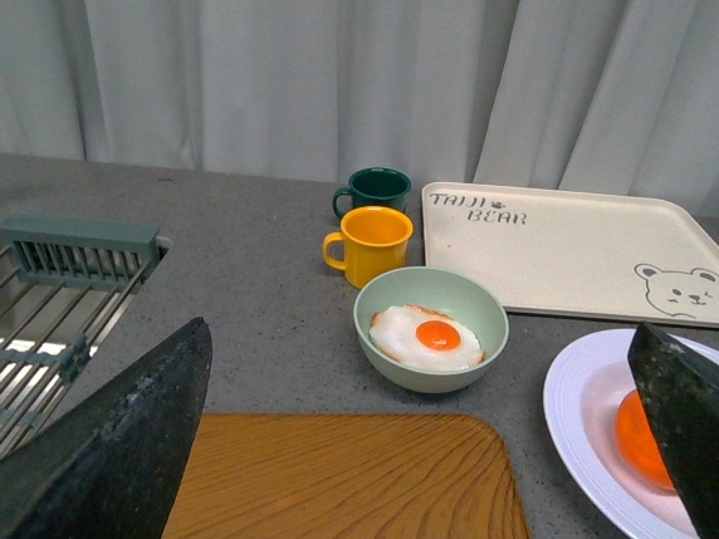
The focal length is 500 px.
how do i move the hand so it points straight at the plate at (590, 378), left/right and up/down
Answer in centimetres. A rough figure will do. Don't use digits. right: eighteen centimetres, then down: twenty-five centimetres
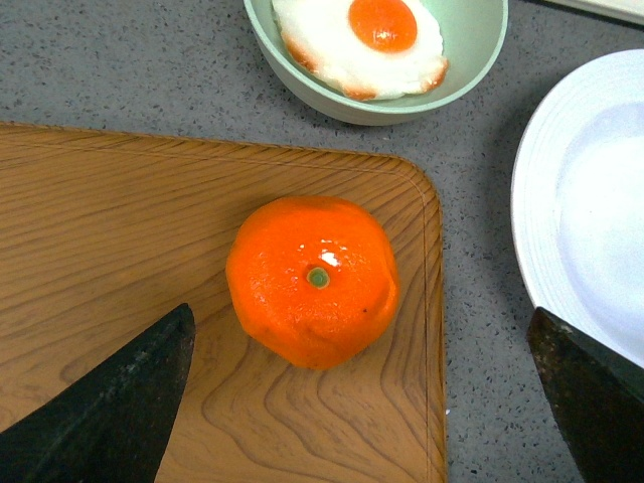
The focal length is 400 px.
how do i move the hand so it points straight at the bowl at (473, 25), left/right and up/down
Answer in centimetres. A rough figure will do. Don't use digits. right: seven centimetres, then up: six centimetres
